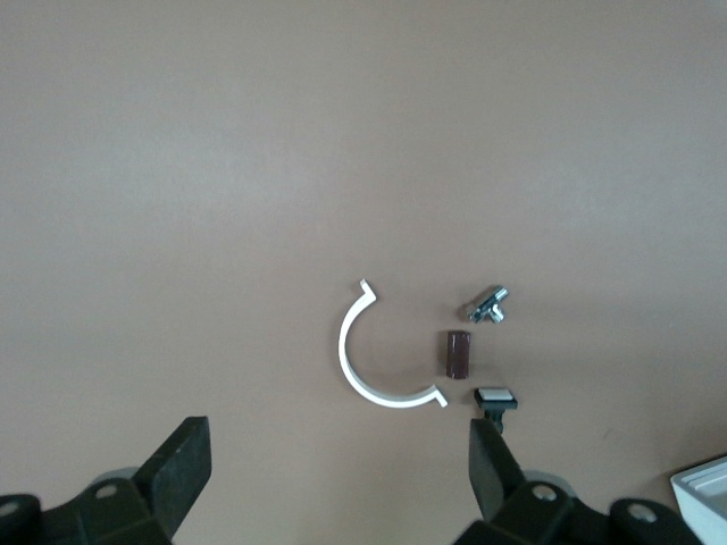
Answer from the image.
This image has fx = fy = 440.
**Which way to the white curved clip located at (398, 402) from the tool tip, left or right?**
right

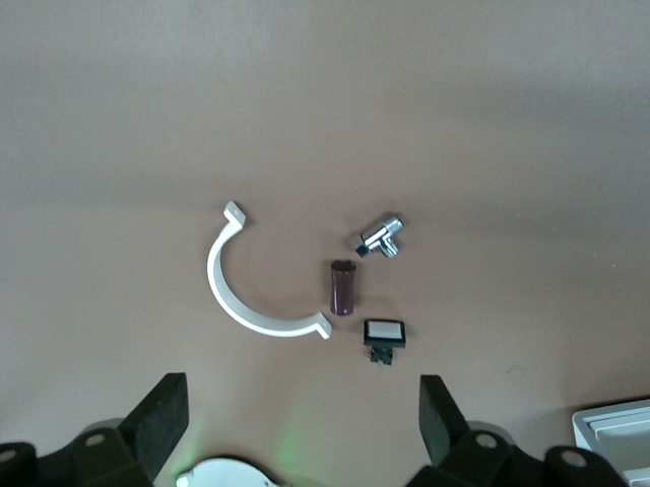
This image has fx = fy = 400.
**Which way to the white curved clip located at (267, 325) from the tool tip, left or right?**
left

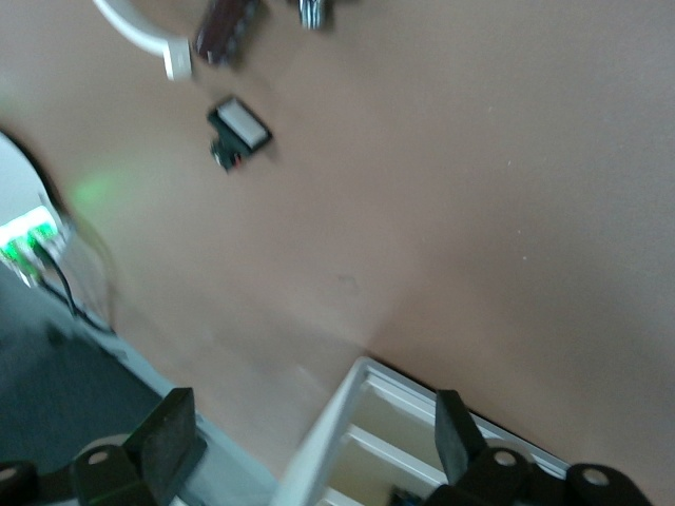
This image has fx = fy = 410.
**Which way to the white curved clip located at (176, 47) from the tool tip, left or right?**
left

